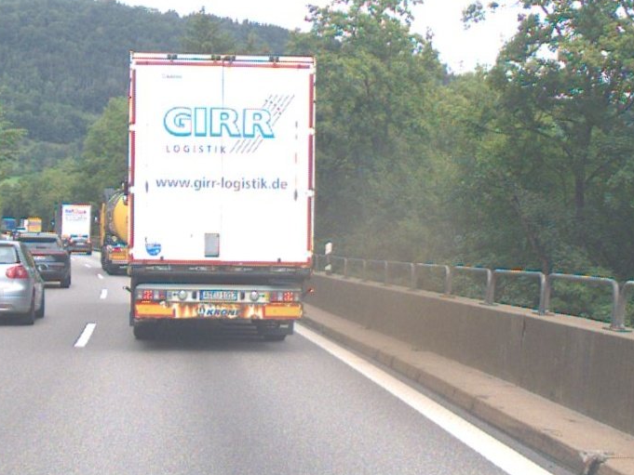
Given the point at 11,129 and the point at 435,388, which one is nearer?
the point at 435,388

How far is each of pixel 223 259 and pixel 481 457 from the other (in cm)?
946

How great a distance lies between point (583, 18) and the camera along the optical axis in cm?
3000

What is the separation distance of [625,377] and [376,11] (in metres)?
43.5

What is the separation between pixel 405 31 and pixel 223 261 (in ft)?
121

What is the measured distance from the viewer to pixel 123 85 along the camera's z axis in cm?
1980

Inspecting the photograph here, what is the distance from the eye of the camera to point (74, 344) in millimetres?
21550

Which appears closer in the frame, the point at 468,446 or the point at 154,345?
the point at 468,446

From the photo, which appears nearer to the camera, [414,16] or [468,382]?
[468,382]

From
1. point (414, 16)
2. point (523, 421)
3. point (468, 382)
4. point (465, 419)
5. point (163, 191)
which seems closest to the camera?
point (523, 421)

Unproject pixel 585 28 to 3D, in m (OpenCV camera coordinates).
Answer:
(5.40, -4.04, 30.82)

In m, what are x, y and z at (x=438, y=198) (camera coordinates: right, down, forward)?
(3.69, -1.13, 45.95)

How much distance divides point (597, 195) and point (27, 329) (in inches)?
607

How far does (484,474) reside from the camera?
395 inches

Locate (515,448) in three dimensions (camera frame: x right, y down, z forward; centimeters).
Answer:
(148, 151, 1138)

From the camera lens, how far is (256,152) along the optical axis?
65.5ft

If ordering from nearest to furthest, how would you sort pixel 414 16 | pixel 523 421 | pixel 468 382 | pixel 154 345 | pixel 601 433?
1. pixel 601 433
2. pixel 523 421
3. pixel 468 382
4. pixel 154 345
5. pixel 414 16

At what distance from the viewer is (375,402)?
14566mm

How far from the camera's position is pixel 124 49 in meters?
19.7

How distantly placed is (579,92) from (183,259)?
50.2 feet

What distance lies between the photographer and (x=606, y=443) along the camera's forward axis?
420 inches

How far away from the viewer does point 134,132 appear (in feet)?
63.8

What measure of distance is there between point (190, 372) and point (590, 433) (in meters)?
6.91
